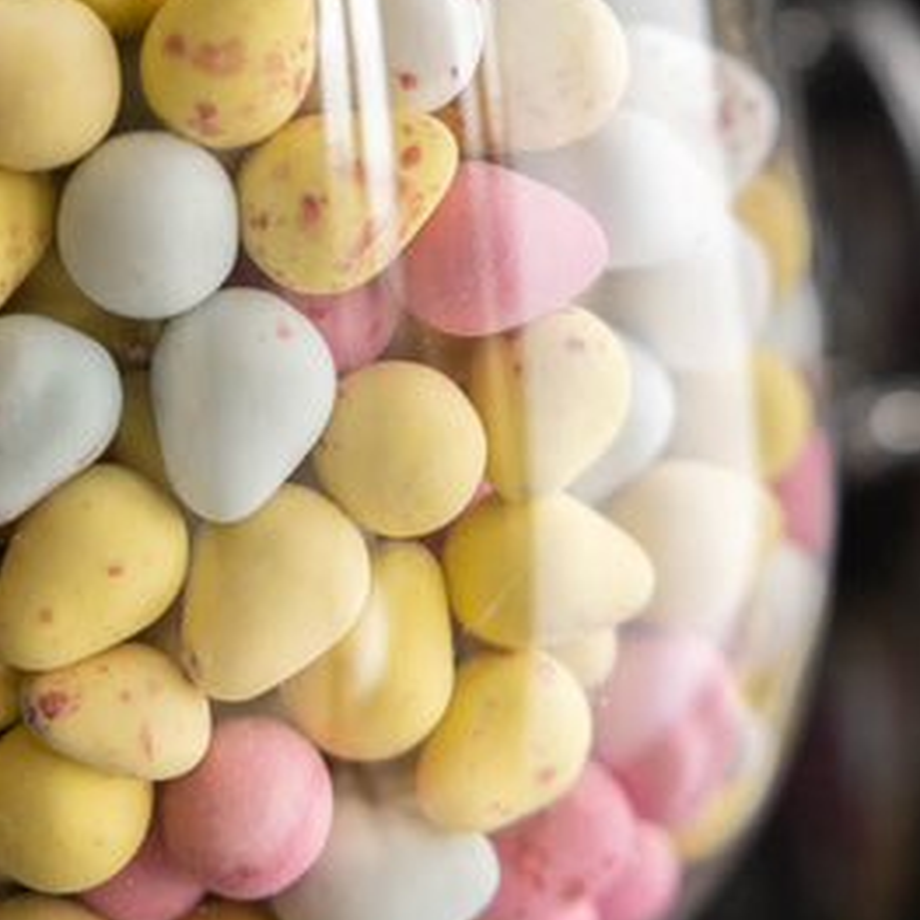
Measured point to point, the pink candy located at (x=498, y=253) and the white candy located at (x=239, y=400) are three centimetres apart.
From the viewpoint of this photo, the white candy located at (x=239, y=400) is twenty-nine centimetres away.
